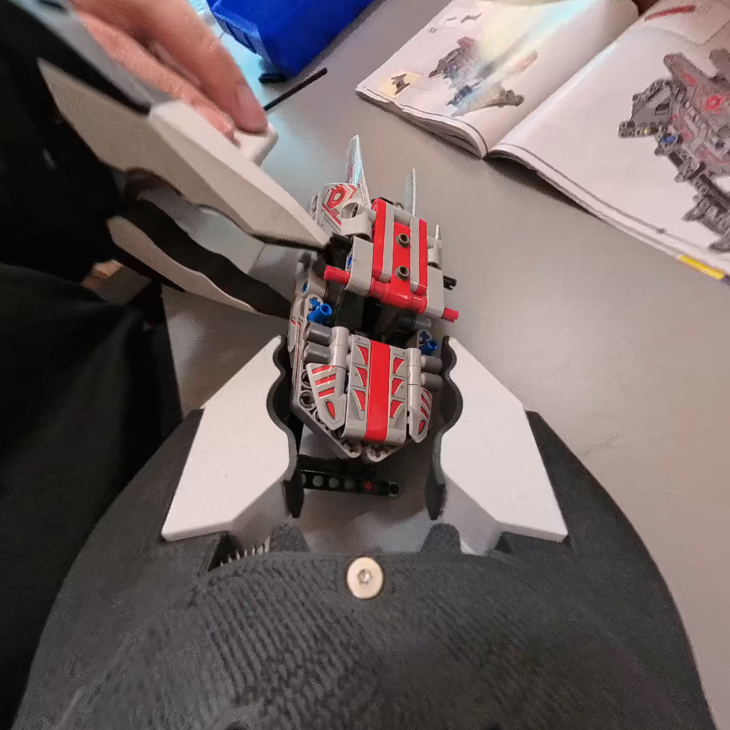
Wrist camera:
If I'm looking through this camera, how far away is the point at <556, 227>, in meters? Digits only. 0.179
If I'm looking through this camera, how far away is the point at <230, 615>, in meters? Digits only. 0.045
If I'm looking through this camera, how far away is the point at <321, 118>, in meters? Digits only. 0.333
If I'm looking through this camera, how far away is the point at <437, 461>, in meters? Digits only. 0.074
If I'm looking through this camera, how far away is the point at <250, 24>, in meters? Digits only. 0.371
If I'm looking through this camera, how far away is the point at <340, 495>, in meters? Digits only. 0.175
